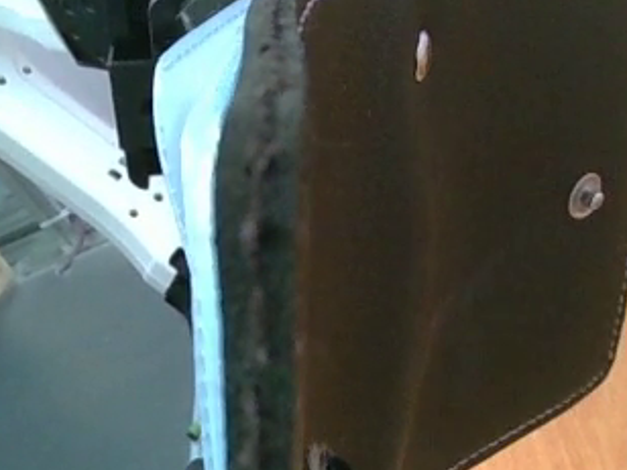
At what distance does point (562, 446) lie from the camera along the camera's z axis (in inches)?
18.39

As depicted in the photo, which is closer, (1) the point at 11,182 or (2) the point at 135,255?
(2) the point at 135,255

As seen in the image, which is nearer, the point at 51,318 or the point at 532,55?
the point at 532,55

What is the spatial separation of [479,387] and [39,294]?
2.407 ft

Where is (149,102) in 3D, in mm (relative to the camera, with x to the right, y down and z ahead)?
(-43, -34, 205)

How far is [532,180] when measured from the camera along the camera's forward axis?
143mm

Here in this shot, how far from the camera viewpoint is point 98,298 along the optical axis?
30.12 inches

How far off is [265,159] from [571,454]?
44.3 cm

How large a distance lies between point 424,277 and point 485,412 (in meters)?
0.042

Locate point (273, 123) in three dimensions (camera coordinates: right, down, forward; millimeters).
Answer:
(-3, -9, 64)

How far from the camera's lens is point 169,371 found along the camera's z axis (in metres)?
0.649

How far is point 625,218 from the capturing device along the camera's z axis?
0.158 metres

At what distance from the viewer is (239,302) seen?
0.214 feet

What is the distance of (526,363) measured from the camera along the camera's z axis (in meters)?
0.160

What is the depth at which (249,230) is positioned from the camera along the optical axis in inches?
2.51

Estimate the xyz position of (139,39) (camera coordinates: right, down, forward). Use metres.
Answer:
(-0.043, -0.048, 0.195)

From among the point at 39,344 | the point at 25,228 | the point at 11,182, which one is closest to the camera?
the point at 39,344

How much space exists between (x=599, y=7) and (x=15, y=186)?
77.9cm

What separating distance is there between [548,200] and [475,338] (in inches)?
1.12

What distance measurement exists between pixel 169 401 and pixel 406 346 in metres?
0.520

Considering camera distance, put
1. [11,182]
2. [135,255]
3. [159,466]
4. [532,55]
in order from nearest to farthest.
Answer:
[532,55]
[135,255]
[159,466]
[11,182]

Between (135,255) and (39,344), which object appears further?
(39,344)

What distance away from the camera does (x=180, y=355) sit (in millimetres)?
658
